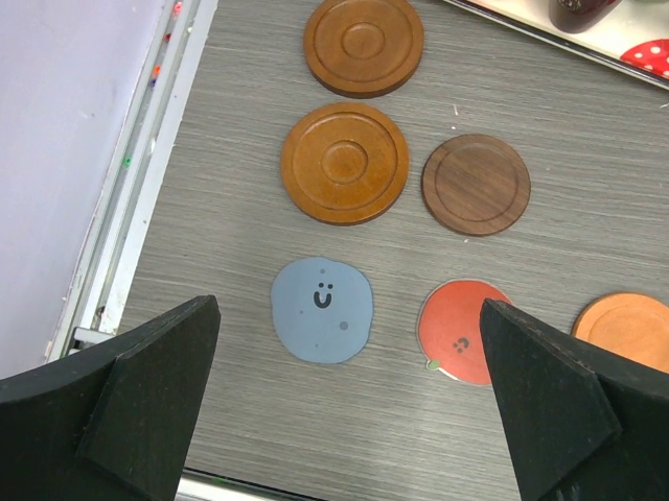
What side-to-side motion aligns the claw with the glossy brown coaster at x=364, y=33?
Right 0.011 m
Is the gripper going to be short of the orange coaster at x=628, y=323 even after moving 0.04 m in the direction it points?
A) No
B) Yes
B
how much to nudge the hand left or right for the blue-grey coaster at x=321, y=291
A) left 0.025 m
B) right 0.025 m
A
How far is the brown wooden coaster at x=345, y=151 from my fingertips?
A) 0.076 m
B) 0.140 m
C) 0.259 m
C
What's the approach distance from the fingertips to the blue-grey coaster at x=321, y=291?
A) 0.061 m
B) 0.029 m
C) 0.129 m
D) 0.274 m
C
